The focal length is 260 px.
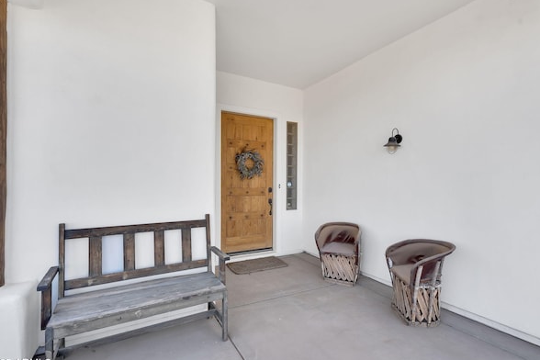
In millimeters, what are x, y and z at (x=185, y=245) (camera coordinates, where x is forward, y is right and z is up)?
(2384, -776, -606)

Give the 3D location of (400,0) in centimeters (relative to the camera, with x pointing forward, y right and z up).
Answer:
(238, 122, 166)

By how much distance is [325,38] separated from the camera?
3065 mm

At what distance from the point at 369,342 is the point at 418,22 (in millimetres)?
3130

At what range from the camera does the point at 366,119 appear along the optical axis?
11.2 ft

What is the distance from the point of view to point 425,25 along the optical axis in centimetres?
272

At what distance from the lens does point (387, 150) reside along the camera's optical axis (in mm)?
3147

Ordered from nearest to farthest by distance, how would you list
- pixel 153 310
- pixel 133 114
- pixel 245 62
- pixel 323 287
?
pixel 153 310
pixel 133 114
pixel 323 287
pixel 245 62

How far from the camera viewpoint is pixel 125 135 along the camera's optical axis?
87.0 inches

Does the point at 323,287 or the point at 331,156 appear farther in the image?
the point at 331,156

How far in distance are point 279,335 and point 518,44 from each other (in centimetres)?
311

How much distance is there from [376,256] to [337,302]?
899 mm

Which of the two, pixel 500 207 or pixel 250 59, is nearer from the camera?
pixel 500 207

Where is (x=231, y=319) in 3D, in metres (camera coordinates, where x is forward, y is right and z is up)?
(2.41, -0.35, -1.31)

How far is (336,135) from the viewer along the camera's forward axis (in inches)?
155

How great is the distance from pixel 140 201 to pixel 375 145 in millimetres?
2768

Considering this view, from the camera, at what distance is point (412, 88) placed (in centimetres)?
285

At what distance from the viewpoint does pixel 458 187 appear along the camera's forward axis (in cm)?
242

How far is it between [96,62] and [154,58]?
1.44 feet

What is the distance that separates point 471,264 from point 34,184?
3680mm

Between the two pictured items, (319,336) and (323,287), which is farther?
(323,287)

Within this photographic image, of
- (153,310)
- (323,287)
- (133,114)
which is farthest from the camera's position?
(323,287)

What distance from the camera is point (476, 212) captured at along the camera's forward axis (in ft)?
7.51
